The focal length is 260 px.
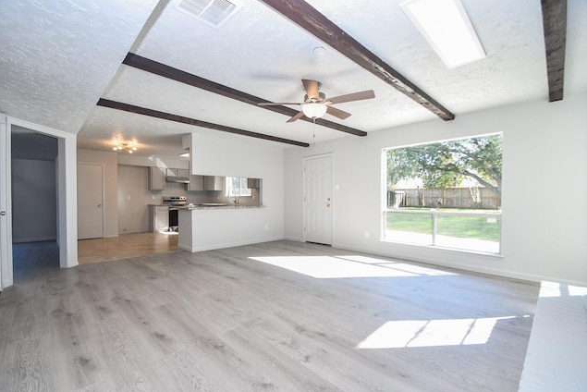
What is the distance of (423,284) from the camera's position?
346 cm

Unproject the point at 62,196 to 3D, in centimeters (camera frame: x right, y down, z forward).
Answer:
(-374, 1, 425)

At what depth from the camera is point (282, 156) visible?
7186 millimetres

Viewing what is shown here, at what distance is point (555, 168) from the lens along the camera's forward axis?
3.44m

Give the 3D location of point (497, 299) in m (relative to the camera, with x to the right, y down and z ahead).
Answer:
(2.30, 1.16, 2.97)

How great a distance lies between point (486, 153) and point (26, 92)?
19.3 ft

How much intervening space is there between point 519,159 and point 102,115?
615 cm

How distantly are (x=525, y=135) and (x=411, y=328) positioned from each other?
324cm

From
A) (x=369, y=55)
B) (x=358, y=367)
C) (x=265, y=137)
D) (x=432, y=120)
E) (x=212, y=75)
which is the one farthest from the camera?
(x=265, y=137)

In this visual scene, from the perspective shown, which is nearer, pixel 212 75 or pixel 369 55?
pixel 369 55

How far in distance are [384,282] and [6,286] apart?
486cm

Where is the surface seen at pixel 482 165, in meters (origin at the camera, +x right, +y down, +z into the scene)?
(2.98, -0.49, 4.17)

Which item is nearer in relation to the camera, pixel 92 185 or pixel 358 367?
pixel 358 367

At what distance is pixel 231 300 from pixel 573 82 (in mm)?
4590

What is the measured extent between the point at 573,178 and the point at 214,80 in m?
4.54

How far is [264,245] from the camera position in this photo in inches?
244

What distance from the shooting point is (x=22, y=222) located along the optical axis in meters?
6.71

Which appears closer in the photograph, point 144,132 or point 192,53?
point 192,53

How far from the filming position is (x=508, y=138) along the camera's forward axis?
3787 millimetres

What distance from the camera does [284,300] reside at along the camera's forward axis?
292 centimetres

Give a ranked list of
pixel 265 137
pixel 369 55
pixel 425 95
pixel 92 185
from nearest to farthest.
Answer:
pixel 369 55
pixel 425 95
pixel 265 137
pixel 92 185

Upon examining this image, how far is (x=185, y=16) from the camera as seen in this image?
6.09 feet

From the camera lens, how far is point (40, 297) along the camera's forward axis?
299 centimetres
